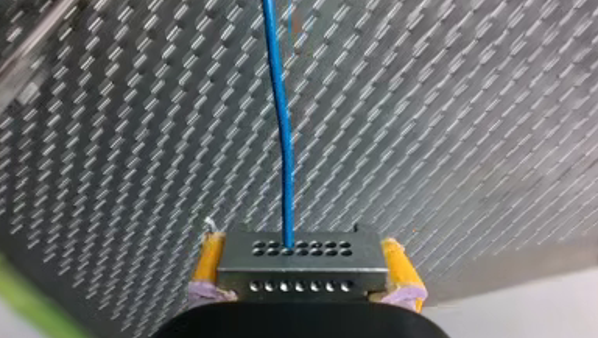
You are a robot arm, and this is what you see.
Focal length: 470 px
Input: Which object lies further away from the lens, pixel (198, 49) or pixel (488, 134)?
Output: Of pixel (198, 49) and pixel (488, 134), the one with the larger depth is pixel (488, 134).
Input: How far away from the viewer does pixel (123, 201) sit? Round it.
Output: Pixel (123, 201) is at a depth of 0.37 m.
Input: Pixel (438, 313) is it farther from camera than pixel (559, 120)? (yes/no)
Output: yes
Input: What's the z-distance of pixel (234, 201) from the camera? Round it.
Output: From the lens, pixel (234, 201) is about 0.38 m away.
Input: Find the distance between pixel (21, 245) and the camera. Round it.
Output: The z-distance from the camera to pixel (21, 245) is 0.40 m.
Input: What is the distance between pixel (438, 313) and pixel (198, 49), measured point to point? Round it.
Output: The distance separating pixel (438, 313) and pixel (198, 49) is roughly 0.37 m.
